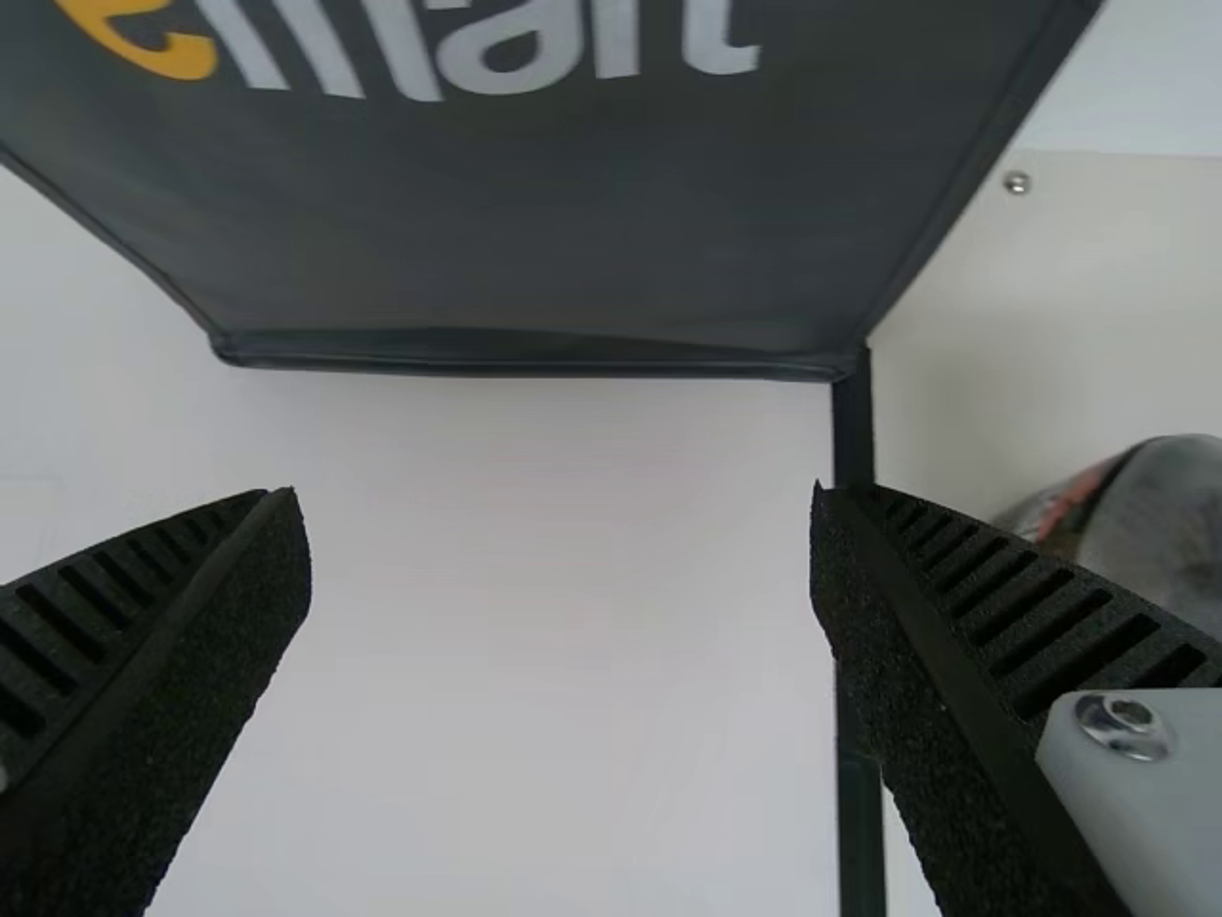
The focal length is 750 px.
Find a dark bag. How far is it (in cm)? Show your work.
Location: (535, 266)
Opposite edges: (39, 191), (974, 191)
Apparent size = 974 - 39 = 935 px
Real size ≈ 28.8 cm
Distance from the camera = focal length × real size / apparent size = 750 × 28.8 / 935 = 23.1 cm
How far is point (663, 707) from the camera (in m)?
0.30
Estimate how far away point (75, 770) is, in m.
0.06
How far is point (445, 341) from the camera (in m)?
0.32
